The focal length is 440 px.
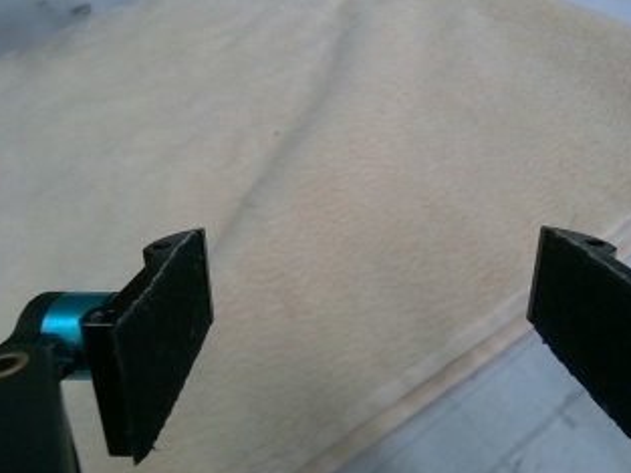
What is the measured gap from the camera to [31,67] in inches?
12.49

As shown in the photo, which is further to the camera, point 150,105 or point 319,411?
point 150,105

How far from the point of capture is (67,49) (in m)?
0.324

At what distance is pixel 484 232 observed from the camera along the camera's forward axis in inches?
6.84

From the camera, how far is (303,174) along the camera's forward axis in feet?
0.686

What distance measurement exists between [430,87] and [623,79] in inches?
3.66

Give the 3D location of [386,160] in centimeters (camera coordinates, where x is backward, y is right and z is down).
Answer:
(-20.6, 3.3, -3.6)

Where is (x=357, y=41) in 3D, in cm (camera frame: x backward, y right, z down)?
(-26.8, 2.6, -12.0)

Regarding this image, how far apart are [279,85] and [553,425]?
211mm

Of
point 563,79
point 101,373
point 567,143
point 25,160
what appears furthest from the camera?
point 25,160

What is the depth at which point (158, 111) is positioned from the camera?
259mm

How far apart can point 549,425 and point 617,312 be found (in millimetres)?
75

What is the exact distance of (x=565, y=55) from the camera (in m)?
0.229

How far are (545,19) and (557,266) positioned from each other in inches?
8.86

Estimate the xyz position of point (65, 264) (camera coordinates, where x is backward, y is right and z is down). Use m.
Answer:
(-0.201, -0.114, 0.013)

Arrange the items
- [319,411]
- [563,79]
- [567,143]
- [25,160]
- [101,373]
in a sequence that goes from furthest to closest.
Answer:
[25,160] → [563,79] → [567,143] → [319,411] → [101,373]

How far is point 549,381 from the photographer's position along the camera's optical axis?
138 mm

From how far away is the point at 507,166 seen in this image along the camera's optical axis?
192mm

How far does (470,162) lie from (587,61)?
95 mm

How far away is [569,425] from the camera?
0.424ft

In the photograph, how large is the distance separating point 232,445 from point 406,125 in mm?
161

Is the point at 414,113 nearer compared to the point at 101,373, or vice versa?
the point at 101,373
